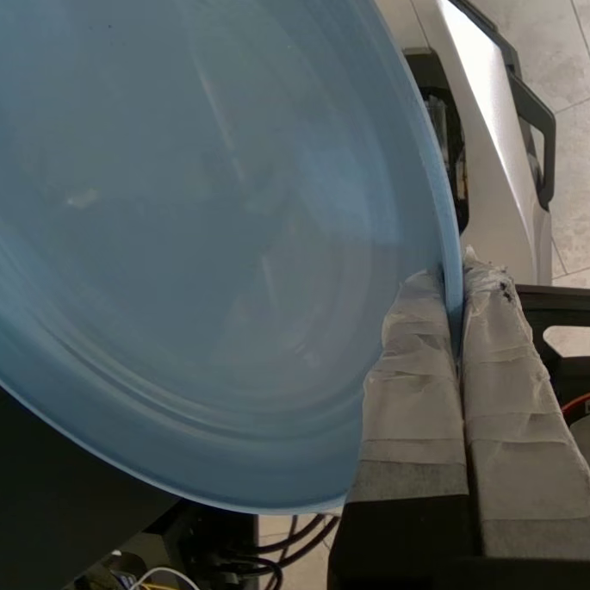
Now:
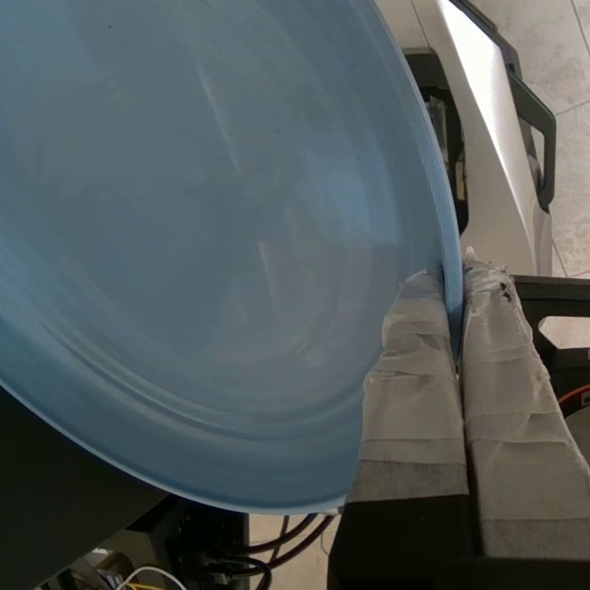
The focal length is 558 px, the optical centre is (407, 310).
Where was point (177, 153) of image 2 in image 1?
[199, 179]
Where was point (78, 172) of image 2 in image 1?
[102, 195]
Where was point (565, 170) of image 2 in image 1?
[564, 168]
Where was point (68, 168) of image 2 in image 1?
[92, 191]
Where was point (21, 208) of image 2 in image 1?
[47, 229]
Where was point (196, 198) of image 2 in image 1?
[217, 221]
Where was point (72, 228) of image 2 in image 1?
[95, 248]
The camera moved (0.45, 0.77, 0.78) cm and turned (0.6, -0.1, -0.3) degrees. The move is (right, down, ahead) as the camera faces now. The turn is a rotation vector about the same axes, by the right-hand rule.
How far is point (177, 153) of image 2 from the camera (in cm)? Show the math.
Match in image 1: (199, 179)
Lens distortion: small
Corrected for the turn = (199, 179) rotated by (-0.6, 0.1, 0.3) degrees = (201, 184)
Parallax in y = 184 - 153 = 31 px
Pixels from centre = 184 - 310 = -126 px
Depth = (focal length * move down - pixels from centre * move ahead) / parallax = (558 * 0.77 - (-126) * 0.78) / 31 = (429.66 - (-98.28)) / 31 = 527.94 / 31 = 17.0 cm
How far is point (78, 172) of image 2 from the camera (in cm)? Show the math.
Match in image 1: (102, 195)
Lens distortion: small
Corrected for the turn = (102, 195) rotated by (-0.6, 0.1, 0.3) degrees = (104, 200)
Parallax in y = 200 - 172 = 28 px
Pixels from centre = 200 - 310 = -110 px
Depth = (focal length * move down - pixels from centre * move ahead) / parallax = (558 * 0.77 - (-110) * 0.78) / 28 = (429.66 - (-85.8)) / 28 = 515.46 / 28 = 18.4 cm
